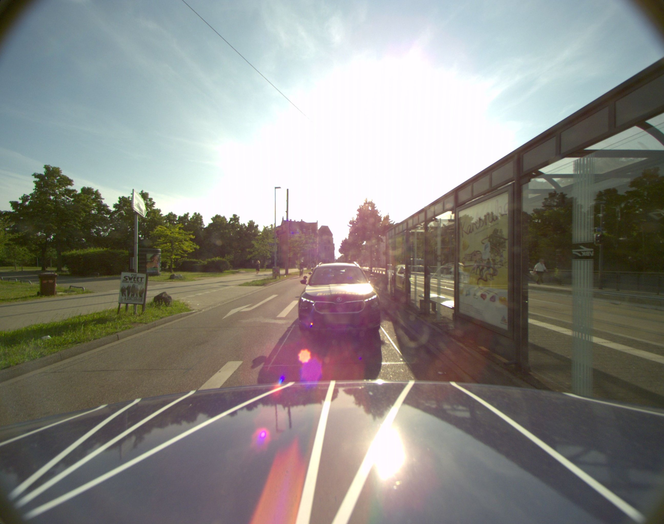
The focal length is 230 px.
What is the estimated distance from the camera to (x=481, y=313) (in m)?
3.28

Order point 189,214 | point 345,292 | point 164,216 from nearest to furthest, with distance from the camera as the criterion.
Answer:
point 345,292 < point 164,216 < point 189,214

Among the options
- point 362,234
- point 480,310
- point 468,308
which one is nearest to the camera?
point 480,310

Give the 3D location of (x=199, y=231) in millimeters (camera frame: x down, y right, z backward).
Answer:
(-6813, -27737, -48191)

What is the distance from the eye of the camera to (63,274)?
25834 millimetres

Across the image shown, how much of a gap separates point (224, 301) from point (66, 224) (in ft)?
123

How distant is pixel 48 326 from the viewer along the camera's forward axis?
19.2ft

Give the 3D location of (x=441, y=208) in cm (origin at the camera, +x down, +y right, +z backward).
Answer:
(-109, 211, -456)

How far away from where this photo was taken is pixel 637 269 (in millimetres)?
19595

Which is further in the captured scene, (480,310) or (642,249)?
(642,249)

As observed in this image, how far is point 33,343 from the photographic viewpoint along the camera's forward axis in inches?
179

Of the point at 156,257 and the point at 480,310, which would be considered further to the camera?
the point at 156,257

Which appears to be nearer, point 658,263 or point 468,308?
point 468,308

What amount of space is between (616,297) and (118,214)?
6154cm

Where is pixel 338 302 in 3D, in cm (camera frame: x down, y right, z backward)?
(74, 9, -458)

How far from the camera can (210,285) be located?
1607 centimetres

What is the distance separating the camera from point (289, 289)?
14.9m

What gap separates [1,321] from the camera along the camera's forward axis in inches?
243

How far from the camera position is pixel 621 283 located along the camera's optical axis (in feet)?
37.1

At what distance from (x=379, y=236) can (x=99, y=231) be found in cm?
5026

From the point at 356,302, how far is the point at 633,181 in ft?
13.7

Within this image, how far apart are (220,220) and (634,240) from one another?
59552 millimetres

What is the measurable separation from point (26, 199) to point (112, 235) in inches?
362
